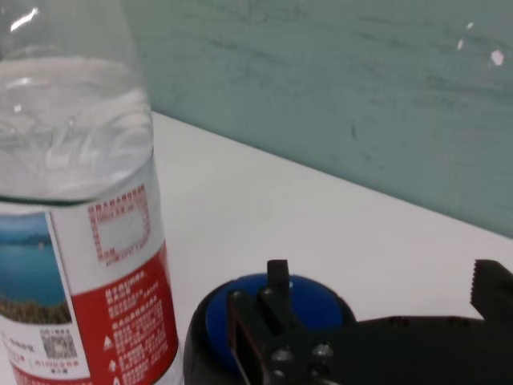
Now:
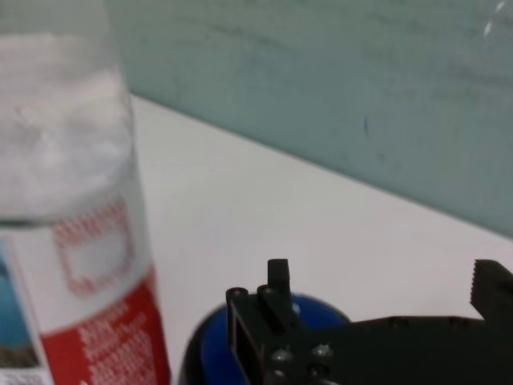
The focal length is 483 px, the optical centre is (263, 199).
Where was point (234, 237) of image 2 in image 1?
[231, 233]
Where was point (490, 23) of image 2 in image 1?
[461, 41]
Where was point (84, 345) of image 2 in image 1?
[109, 306]
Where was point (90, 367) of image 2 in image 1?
[114, 325]
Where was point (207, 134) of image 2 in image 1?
[206, 140]
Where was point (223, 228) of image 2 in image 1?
[221, 225]
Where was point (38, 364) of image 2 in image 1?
[69, 321]
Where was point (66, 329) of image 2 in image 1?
[95, 290]
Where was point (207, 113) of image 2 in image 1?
[206, 120]
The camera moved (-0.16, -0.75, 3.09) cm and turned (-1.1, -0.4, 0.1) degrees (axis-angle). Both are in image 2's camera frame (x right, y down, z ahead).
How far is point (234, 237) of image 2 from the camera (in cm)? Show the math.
Same point in image 1: (231, 233)
Lens distortion: small
Without the rotation = (231, 233) rotated by (1.1, 0.4, -0.1) degrees = (234, 224)
Disparity in y = 224 − 237 = -13 px
Pixels from centre = 224 − 199 = 25 px
Depth = (focal length × move down − pixels from centre × move ahead) / disparity = (483 × (-0.75) − 25 × 3.09) / (-13) = (-362.25 − 77.25) / (-13) = -439.5 / (-13) = 33.8 cm
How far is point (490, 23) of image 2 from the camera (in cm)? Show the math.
Same point in image 1: (461, 41)
Lens distortion: small
Without the rotation = (461, 41) rotated by (1.1, 0.4, -0.1) degrees = (466, 30)
Disparity in x = 466 − 490 = -24 px
Pixels from centre = 466 − 263 = 203 px
Depth = (focal length × move right − pixels from centre × move ahead) / disparity = (483 × (-0.16) − 203 × 3.09) / (-24) = (-77.28 − 627.27) / (-24) = -704.55 / (-24) = 29.4 cm
